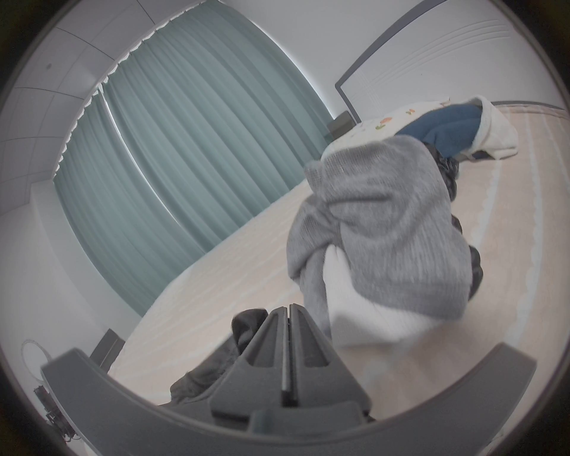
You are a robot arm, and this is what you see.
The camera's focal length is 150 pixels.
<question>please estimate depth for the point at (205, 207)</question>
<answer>129 cm, roughly.</answer>
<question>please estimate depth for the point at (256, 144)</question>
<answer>120 cm, roughly.</answer>
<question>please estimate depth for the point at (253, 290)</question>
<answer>29 cm, roughly.</answer>
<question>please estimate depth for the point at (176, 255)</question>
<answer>138 cm, roughly.</answer>
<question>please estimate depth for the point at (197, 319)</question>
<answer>32 cm, roughly.</answer>
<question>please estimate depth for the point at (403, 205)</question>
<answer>9 cm, roughly.</answer>
